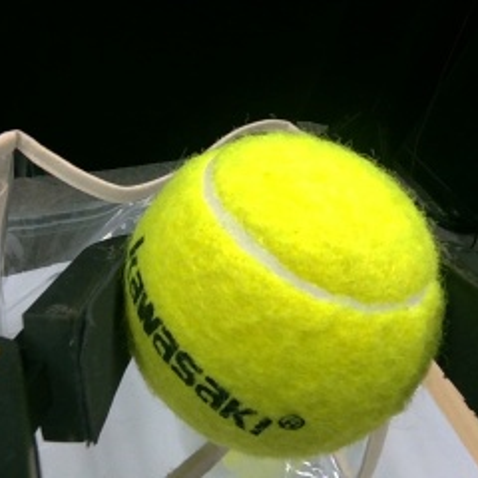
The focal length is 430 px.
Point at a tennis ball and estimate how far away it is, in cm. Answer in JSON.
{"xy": [283, 295], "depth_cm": 6.6}
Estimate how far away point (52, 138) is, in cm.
113.8
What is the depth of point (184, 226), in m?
0.074
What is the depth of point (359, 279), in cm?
6.9
